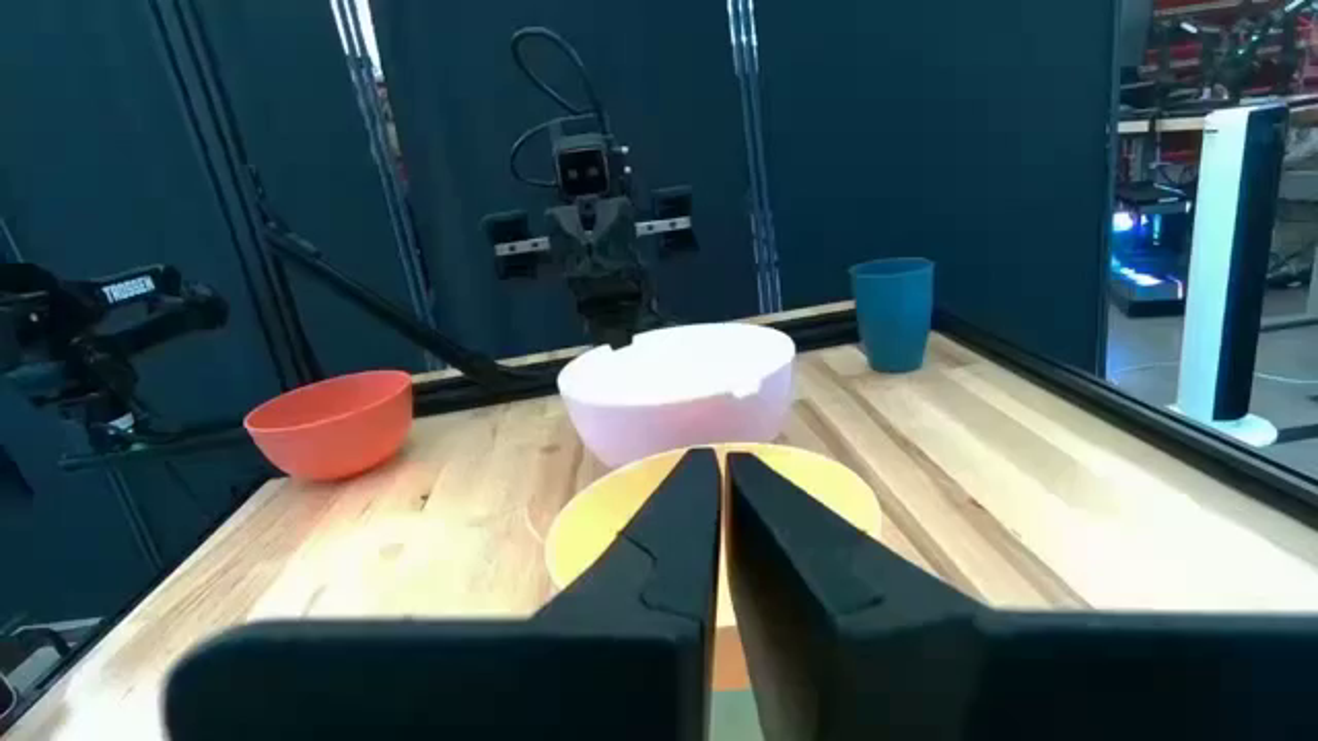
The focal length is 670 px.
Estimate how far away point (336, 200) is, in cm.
164.7
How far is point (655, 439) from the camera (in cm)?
44.6
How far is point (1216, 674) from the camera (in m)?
0.034
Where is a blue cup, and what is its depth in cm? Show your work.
Position in the image: (890, 280)
Opposite edges: (857, 314), (931, 314)
Size in the image = 931 - 857 = 74 px
Actual size ≈ 7.0 cm
Depth = focal length × actual size / size in the image = 670 × 7.0 / 74 = 63.4 cm
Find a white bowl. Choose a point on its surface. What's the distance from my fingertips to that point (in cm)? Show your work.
Where the fingertips would meet: pixel (723, 486), depth ≈ 10.9 cm
White bowl: pixel (707, 367), depth ≈ 58.4 cm
Ahead = object depth - fingertip depth = 58.4 - 10.9 = 47.5 cm
Right of the fingertips ≈ 3.2 cm
Down from the fingertips ≈ -2.3 cm
Distance = √(ahead² + right² + down²) = √(47.5² + 3.2² + (-2.3)²) = 47.7 cm
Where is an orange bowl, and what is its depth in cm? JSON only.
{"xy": [326, 431], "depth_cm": 57.9}
